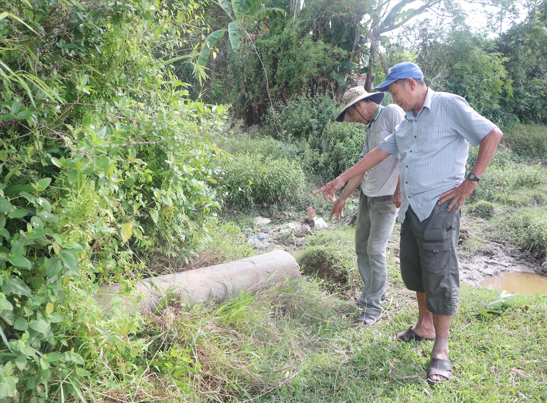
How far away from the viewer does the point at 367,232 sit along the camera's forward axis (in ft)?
11.9

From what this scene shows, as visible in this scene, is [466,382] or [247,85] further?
[247,85]

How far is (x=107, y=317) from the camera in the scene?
2.19 meters

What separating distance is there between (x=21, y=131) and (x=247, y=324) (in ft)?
6.31

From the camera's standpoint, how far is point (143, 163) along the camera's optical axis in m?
2.32

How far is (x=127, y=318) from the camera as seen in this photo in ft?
7.13

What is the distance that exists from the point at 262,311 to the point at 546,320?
230 cm

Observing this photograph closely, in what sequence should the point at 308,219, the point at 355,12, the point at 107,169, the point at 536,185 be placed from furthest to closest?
the point at 355,12 > the point at 536,185 > the point at 308,219 > the point at 107,169

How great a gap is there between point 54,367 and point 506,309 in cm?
343

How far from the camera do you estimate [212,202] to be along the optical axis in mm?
3330

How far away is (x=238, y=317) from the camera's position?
2.91 m

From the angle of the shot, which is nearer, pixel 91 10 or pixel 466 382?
pixel 91 10

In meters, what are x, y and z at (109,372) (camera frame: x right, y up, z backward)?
(-0.90, -0.94, -2.11)

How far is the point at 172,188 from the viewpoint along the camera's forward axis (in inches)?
111

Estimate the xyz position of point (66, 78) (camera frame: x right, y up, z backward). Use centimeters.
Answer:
(-108, 64, -201)

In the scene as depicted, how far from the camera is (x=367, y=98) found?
3.56m

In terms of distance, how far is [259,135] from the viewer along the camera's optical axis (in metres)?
10.0

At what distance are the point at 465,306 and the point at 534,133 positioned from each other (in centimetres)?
1131

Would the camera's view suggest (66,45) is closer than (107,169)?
No

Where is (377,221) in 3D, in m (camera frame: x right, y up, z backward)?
(0.92, -0.18, -3.41)

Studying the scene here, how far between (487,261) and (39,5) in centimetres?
538

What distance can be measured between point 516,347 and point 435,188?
1363mm

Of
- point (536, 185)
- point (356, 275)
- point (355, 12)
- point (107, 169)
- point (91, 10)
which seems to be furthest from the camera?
point (355, 12)
